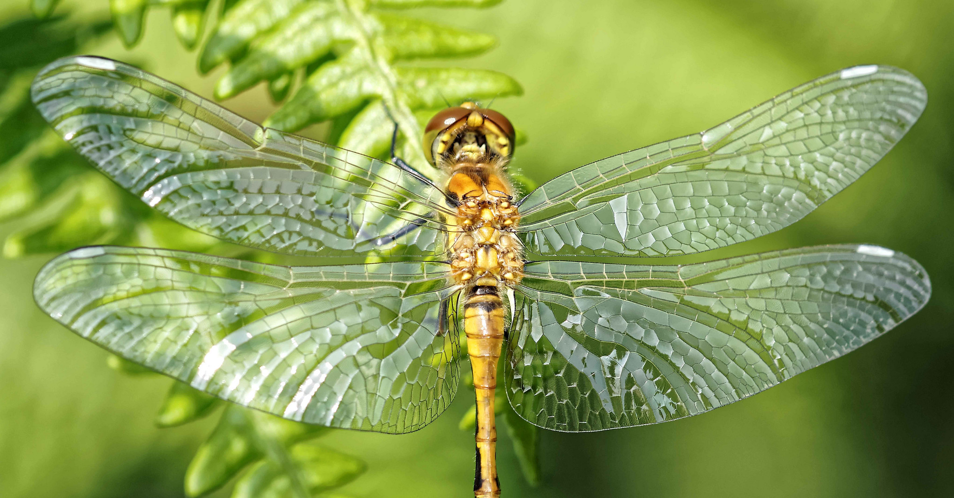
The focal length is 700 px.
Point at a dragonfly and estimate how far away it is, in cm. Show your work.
Position in the image: (479, 257)
Edges: (58, 257), (927, 277)
Size in the image = √((927 − 58)² + (277 − 257)²) = 869 px
Physical size ≈ 5.1 cm
Distance from the camera = focal length × physical size / size in the image = 700 × 5.1 / 869 = 4.1 cm
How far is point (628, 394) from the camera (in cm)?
4.1
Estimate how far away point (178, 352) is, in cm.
3.6
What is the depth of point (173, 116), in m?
0.039
